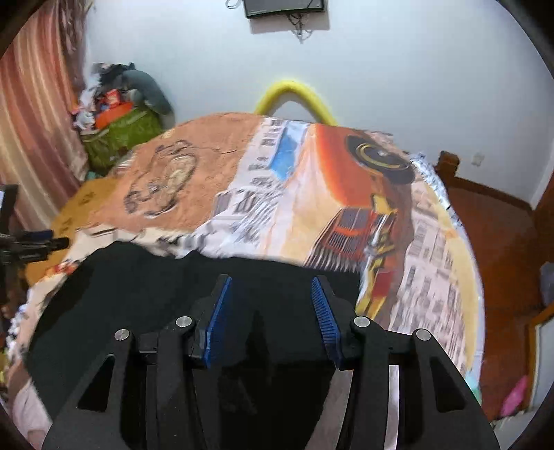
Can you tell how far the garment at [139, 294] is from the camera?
20.7 cm
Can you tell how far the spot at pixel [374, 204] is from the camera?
29.9 cm
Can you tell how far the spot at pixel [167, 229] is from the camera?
32.8 cm
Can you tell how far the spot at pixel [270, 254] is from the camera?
21.3 cm
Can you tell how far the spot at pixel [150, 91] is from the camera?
104.6 cm
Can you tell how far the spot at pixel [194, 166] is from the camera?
42.0 cm
